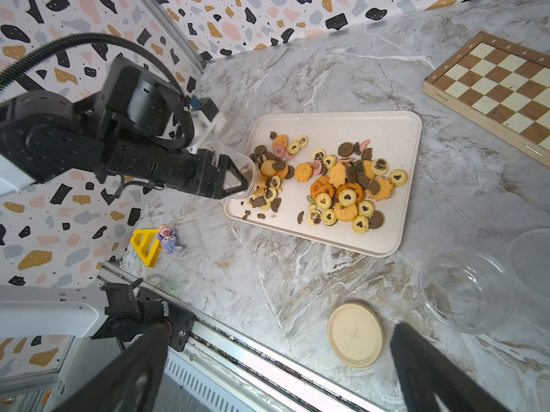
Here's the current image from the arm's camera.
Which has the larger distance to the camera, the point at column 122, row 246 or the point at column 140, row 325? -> The point at column 122, row 246, by depth.
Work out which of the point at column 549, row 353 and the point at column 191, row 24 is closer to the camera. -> It's the point at column 549, row 353.
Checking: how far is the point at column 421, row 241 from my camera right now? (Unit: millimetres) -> Close to 360 mm.
